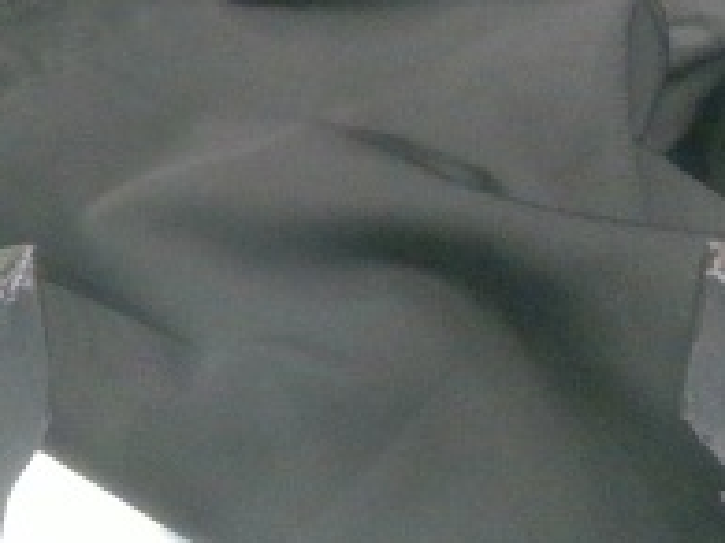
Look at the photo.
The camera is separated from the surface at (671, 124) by 9.1 in.
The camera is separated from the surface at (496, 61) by 8.8 in.
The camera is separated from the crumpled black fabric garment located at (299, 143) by 7.6 in.
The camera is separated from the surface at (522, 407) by 6.3 in.
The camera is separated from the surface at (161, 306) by 6.4 in.
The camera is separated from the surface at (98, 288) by 6.4 in.
